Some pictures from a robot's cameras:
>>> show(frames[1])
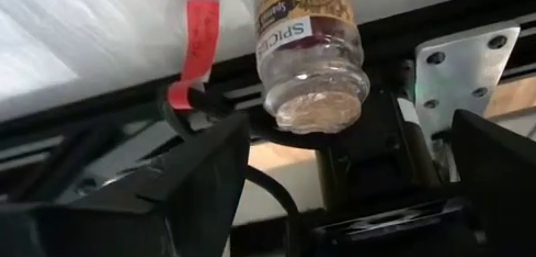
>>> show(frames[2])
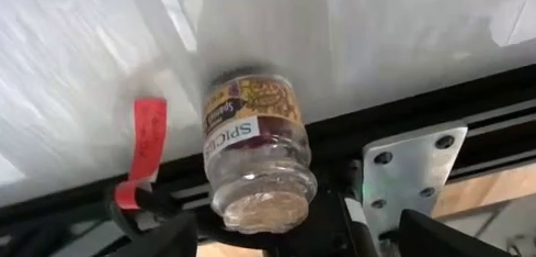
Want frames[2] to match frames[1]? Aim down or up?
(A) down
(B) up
A
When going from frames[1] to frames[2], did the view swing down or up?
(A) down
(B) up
B
